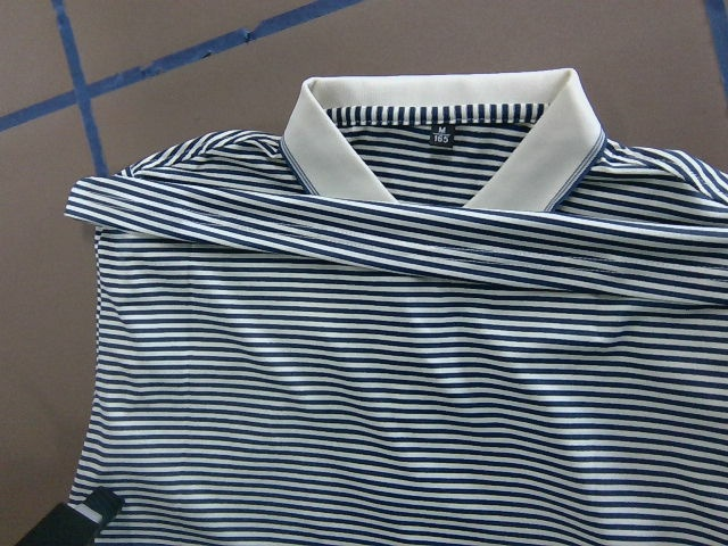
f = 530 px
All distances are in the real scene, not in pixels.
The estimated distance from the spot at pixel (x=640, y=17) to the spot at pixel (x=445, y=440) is 10.7 inches.
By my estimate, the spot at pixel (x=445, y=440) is 12.7 inches from the camera.
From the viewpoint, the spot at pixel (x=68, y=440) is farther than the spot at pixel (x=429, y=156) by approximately 2.2 inches.
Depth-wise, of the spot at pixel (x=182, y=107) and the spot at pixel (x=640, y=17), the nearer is the spot at pixel (x=640, y=17).
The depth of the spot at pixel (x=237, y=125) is 13.4 inches.
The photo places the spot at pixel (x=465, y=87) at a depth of 12.2 inches.
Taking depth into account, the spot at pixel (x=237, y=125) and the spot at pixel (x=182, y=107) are 1.6 inches apart.
